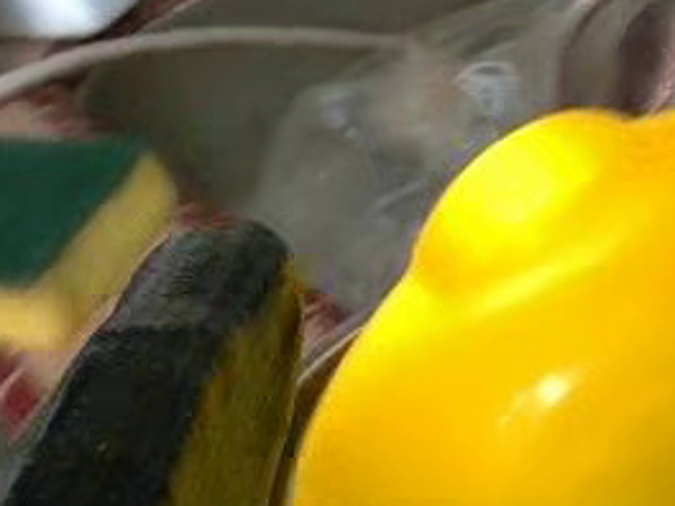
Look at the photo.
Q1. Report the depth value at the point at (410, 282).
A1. Depth: 21.1 centimeters.

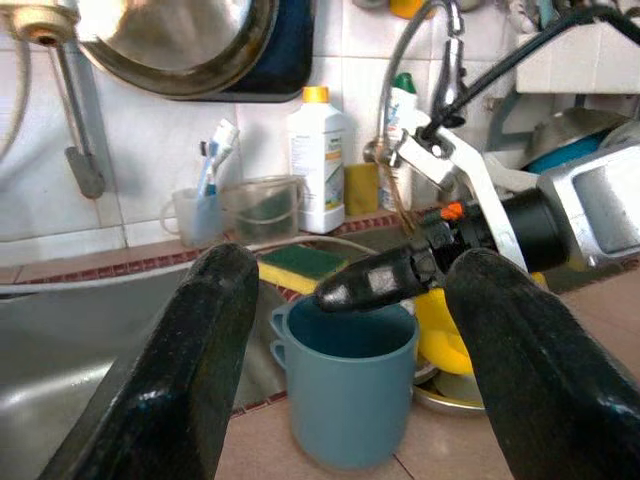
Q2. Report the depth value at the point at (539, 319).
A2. Depth: 7.0 centimeters.

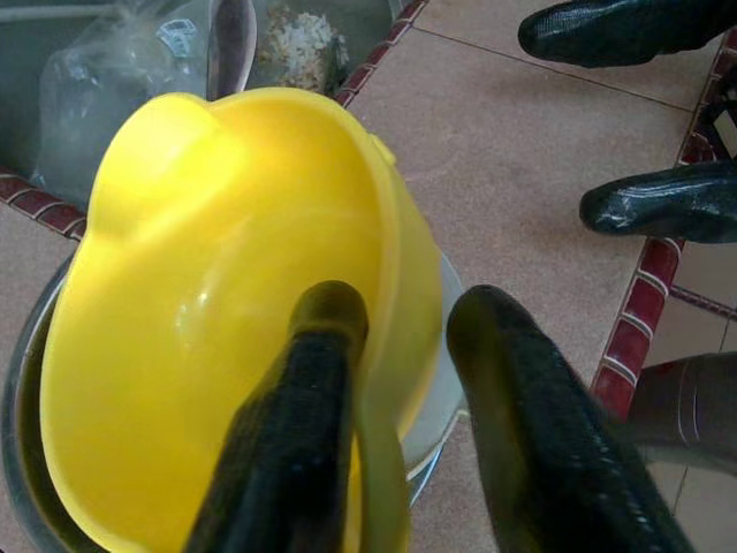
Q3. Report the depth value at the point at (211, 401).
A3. Depth: 14.8 centimeters.

